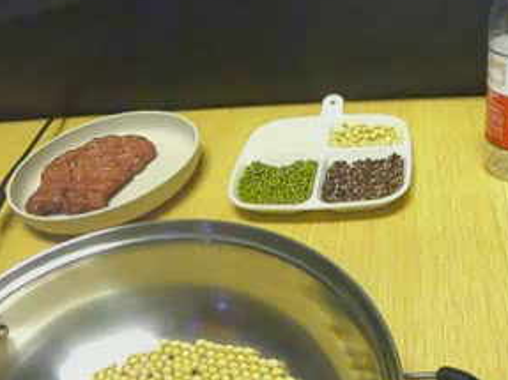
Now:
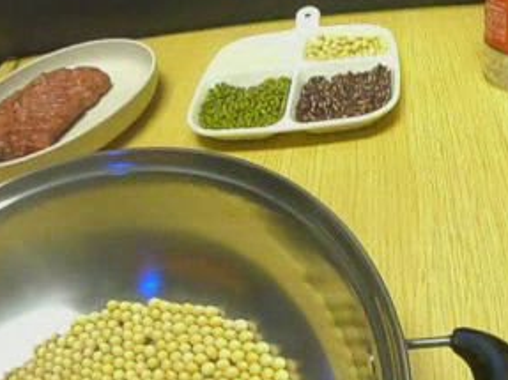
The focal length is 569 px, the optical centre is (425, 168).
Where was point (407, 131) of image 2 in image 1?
[416, 213]
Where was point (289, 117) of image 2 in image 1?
[316, 196]
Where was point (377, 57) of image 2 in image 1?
[393, 146]
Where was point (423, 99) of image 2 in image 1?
[431, 186]
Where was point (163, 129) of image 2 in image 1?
[205, 199]
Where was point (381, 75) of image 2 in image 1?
[395, 163]
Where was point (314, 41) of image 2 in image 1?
[337, 128]
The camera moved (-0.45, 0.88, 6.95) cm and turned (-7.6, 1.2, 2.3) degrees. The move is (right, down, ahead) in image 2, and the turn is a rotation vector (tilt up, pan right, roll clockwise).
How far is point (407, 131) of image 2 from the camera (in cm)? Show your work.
Match in image 1: (416, 213)
Lens distortion: too large to triangulate
Estimated depth ≈ 38.3 cm
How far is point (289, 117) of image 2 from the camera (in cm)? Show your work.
Match in image 1: (316, 196)
Lens distortion: too large to triangulate
Estimated depth ≈ 37.8 cm
